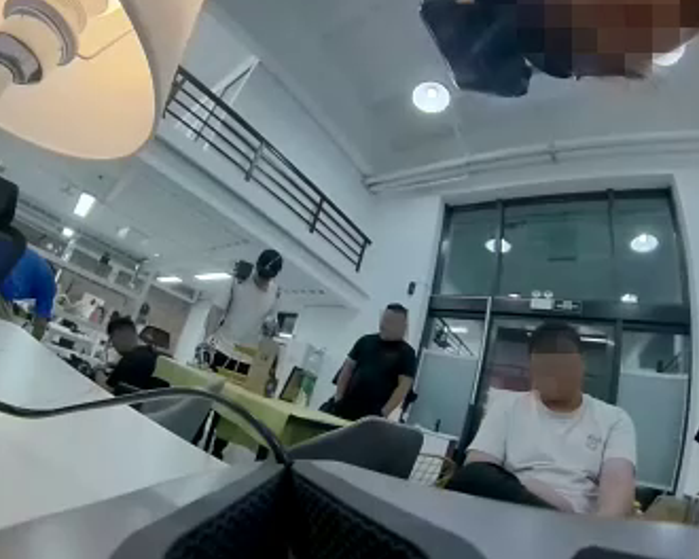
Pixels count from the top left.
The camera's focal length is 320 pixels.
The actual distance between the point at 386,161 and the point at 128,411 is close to 604 centimeters.
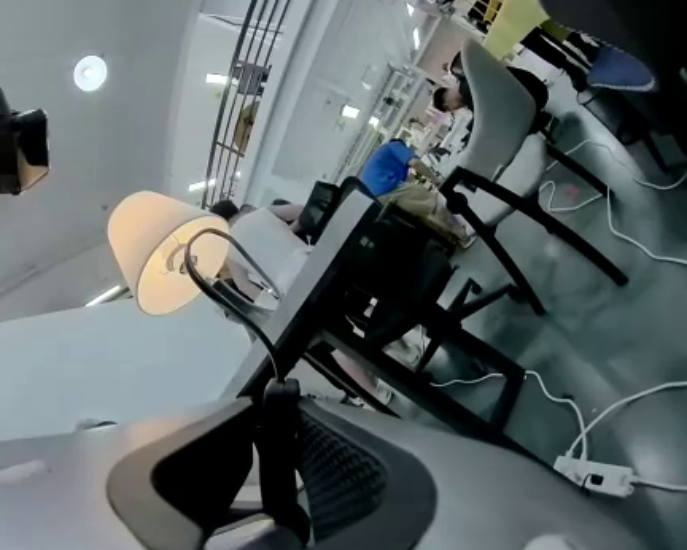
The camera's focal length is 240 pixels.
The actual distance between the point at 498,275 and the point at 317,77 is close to 310 centimeters.
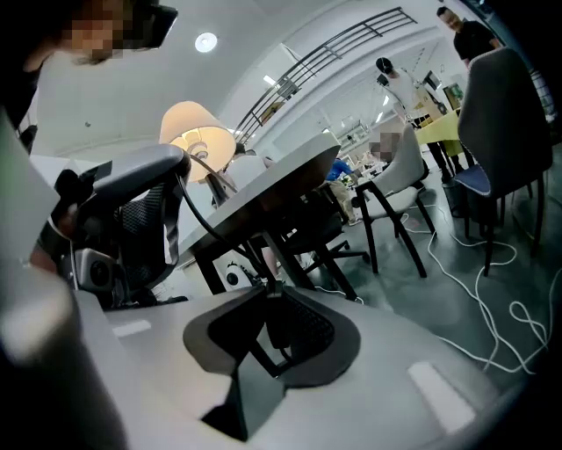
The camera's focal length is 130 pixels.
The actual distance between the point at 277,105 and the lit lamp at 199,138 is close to 373 centimeters.
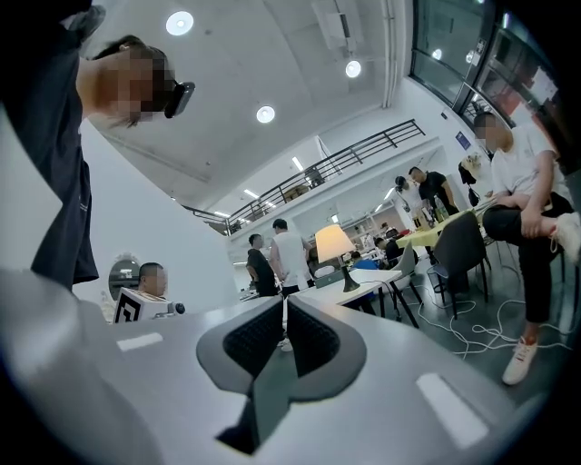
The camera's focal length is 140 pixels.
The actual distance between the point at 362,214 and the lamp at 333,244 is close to 324 centimeters.
